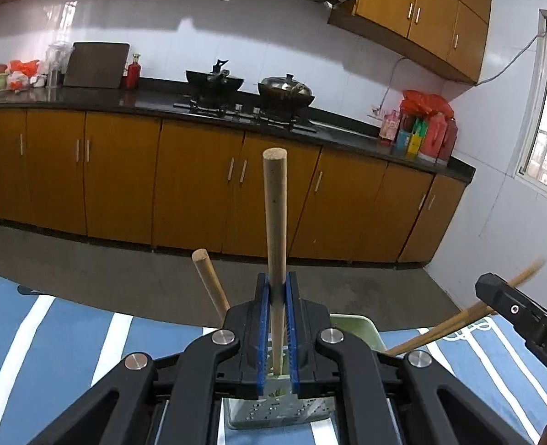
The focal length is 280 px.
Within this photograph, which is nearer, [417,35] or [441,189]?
[417,35]

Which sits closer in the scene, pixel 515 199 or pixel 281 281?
pixel 281 281

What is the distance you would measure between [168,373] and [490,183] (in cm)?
201.2

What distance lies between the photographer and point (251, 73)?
1.564 metres

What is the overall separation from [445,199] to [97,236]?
2.130 metres

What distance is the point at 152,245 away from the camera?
1.399m

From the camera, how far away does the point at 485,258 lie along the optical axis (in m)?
1.436

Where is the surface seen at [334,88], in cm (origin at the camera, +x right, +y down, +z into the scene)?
(40.4, -89.4, 170.6)

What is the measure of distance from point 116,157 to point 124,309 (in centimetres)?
67.7

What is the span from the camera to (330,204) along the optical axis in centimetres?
147.9

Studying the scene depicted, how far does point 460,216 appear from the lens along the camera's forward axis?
1.674 meters

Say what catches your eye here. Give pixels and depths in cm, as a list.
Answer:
- perforated metal holder [279, 415]: 24.9 cm
- striped blue cloth [64, 353]: 25.2 cm
- round wooden handle [275, 206]: 9.2 cm

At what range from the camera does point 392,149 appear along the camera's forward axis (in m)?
1.649

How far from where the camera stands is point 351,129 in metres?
1.857

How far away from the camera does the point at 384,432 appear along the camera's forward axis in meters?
0.044

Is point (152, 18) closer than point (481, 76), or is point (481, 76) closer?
point (152, 18)

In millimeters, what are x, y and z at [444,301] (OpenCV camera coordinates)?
(1172, 557, 1638)

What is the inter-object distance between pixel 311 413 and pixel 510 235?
5.646 ft
